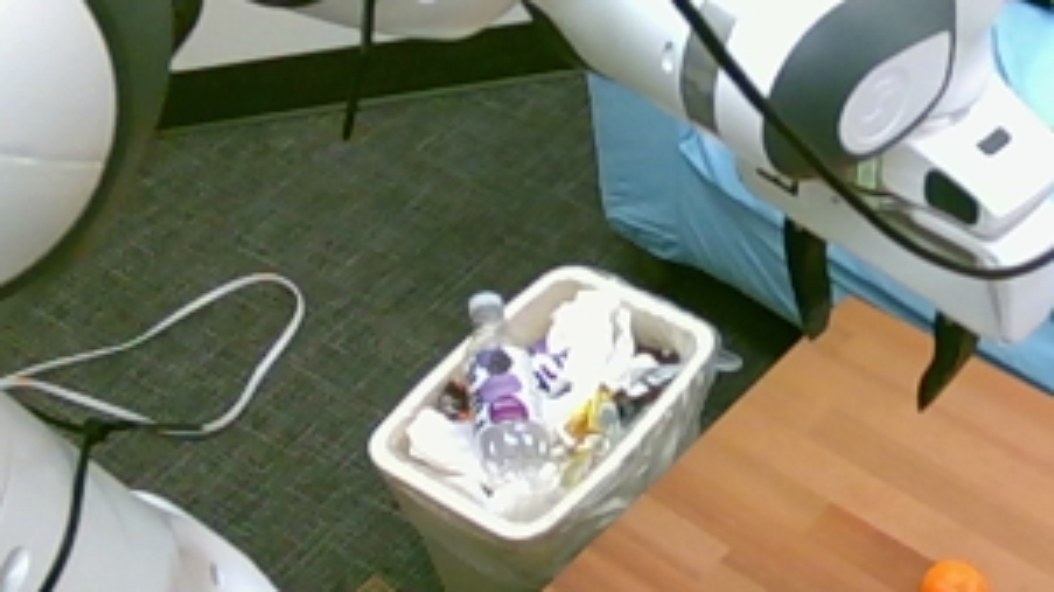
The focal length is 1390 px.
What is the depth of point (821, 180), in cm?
77.0
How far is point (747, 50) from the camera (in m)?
0.57
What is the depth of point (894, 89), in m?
0.59
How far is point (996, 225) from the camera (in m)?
0.67
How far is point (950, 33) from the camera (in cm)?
60.2
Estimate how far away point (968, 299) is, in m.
0.73
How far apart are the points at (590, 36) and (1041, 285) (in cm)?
26.3
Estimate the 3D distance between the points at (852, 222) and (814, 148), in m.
0.18
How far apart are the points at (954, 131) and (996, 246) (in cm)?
6.0
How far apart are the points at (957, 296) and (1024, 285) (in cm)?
4.6
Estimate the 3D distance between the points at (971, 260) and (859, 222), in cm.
7.6
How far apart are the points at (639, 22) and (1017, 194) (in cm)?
20.1
